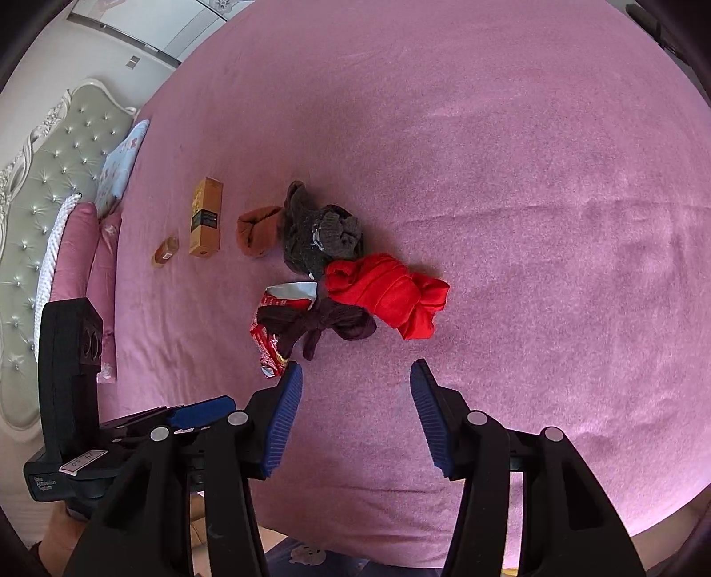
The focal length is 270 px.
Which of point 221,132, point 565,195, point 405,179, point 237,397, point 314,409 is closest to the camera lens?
point 565,195

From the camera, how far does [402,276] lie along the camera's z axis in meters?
0.192

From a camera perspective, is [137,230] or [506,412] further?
[137,230]

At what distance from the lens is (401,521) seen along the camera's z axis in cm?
19.0

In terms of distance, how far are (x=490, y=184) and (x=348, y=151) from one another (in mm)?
153

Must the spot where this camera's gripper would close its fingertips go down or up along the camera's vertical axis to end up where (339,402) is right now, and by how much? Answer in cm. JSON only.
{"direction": "down", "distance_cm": 6.0}

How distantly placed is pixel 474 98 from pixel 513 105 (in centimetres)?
4.1

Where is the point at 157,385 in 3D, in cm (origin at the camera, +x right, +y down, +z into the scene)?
(-41.0, 18.2, 44.3)

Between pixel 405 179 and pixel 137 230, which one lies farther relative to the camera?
pixel 137 230

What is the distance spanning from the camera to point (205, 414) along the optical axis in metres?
0.182

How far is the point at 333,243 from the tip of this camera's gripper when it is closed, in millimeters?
112

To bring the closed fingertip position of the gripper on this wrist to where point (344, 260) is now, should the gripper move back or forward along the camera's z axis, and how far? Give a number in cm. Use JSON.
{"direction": "forward", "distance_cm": 8.0}

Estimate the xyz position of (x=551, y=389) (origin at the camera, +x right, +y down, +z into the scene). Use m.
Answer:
(0.147, 0.068, 0.156)

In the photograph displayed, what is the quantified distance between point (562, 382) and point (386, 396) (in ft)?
0.479

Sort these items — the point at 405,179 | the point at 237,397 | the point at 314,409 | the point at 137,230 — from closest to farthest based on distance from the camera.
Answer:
the point at 405,179
the point at 314,409
the point at 237,397
the point at 137,230

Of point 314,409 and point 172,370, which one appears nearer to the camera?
point 314,409

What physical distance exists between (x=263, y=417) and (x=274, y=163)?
331 mm

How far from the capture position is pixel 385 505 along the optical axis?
0.663 feet

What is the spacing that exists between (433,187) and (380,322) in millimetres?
127

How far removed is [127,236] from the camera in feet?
2.145

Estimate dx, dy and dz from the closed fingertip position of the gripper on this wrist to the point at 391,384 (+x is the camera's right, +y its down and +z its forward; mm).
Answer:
(30, 36, 90)

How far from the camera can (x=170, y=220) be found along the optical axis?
18.55 inches

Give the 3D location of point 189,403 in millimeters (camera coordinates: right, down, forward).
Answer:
(-274, 175, 370)

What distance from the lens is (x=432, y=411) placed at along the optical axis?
0.089 m

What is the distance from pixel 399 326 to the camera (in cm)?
19.8

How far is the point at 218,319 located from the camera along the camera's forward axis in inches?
13.42

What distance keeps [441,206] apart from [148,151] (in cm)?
109.2
